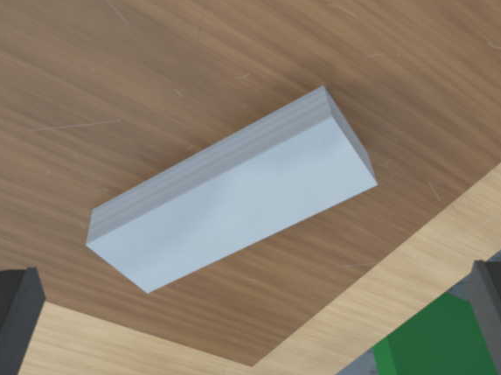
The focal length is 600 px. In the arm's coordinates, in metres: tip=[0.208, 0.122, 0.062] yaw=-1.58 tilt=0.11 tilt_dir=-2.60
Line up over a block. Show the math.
Block: pixel (233, 193)
Going straight down, the gripper lands at: (233, 4)
Offset right in the picture: about -0.003 m
Offset up in the picture: about -0.070 m
Picture right, in the arm's axes = (cos(yaw), sin(yaw)) = (cos(-1.58), sin(-1.58)) = (-0.009, -1.000)
Picture up, in the arm's axes = (-sin(yaw), cos(yaw)) = (1.000, -0.009)
Move = offset right * picture right + offset up * picture up = -0.003 * (-0.009, -1.000) + (-0.070) * (1.000, -0.009) = (-0.070, 0.004) m
Target = tip + move = (0.208, 0.122) + (-0.070, 0.004) = (0.138, 0.126) m
Length of the move = sqrt((-0.070)^2 + 0.004^2) = 0.070 m
Lined up to begin with (within 0.02 m)? 0.070 >= 0.02, so no
